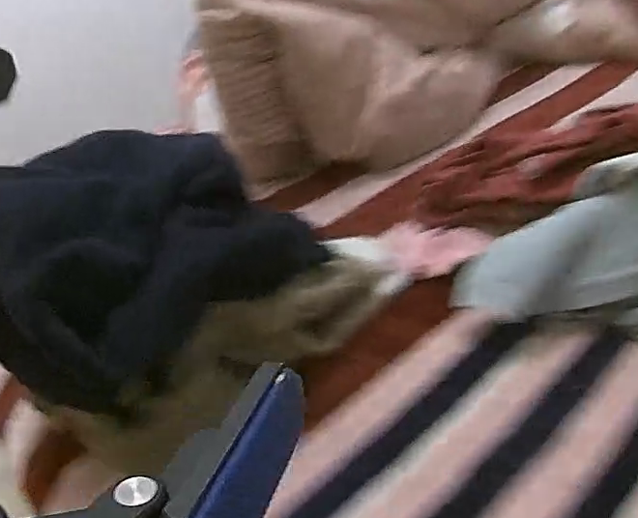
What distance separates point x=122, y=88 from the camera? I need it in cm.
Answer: Its depth is about 219.7 cm.
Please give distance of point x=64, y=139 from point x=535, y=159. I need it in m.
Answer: It comes to 2.032 m.
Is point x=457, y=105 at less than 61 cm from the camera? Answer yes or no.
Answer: no
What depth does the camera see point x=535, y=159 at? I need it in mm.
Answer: Depth: 464 mm.
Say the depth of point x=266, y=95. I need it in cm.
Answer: It's about 68.6 cm away.
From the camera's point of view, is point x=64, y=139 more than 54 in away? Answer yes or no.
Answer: yes
